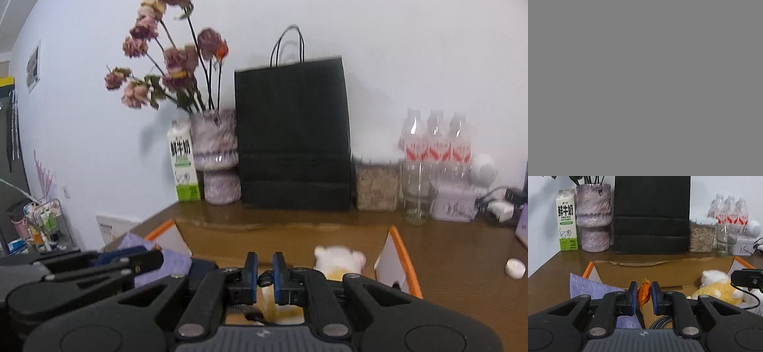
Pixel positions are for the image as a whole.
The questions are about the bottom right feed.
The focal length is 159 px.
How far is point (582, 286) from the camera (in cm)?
20.9
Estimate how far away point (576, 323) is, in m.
0.07
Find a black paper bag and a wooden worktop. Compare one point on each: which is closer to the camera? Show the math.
Black paper bag: at (651, 206), depth ≈ 51.6 cm
Wooden worktop: at (546, 285), depth ≈ 33.5 cm
Depths: 33.5 < 51.6
Answer: wooden worktop
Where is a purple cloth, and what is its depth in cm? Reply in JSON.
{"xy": [595, 290], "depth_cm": 22.3}
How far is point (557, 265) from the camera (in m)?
0.45
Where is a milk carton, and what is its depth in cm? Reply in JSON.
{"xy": [566, 220], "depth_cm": 53.4}
